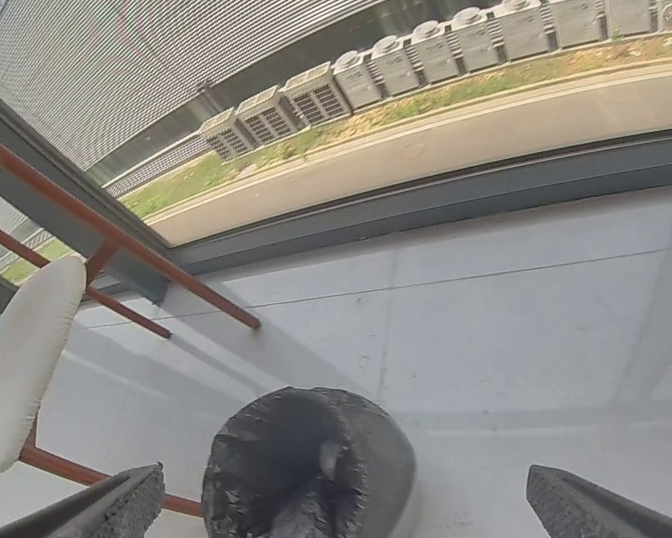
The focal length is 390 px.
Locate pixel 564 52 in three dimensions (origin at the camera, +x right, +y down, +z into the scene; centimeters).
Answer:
(35.9, -34.7, 51.2)

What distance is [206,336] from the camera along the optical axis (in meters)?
0.97

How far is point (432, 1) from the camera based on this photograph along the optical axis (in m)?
0.50

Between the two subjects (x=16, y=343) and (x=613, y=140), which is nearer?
(x=16, y=343)

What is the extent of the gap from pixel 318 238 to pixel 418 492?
1.871ft

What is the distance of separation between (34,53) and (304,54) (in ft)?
2.00

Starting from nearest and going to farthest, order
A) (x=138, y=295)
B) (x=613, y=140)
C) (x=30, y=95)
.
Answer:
(x=613, y=140)
(x=30, y=95)
(x=138, y=295)

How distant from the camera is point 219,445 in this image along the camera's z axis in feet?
1.48

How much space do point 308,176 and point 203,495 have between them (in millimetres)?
657

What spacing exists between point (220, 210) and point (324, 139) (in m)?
0.39

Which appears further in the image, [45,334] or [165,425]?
[165,425]

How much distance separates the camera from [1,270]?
174.5 cm

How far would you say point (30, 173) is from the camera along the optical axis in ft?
1.64

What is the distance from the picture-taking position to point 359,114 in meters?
0.69

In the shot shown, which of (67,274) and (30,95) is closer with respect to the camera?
(67,274)

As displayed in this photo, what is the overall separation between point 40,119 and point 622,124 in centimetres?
129.3

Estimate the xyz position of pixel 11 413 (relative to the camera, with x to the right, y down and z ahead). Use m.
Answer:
(-0.434, 0.187, 0.403)

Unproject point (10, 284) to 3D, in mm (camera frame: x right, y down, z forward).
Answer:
(-1875, 71, 1838)

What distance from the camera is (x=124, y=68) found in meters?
0.67

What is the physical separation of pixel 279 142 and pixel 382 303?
39.3 cm

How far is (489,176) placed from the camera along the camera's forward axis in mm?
710

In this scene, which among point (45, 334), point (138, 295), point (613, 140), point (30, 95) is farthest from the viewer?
point (138, 295)

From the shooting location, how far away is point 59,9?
56.2 cm
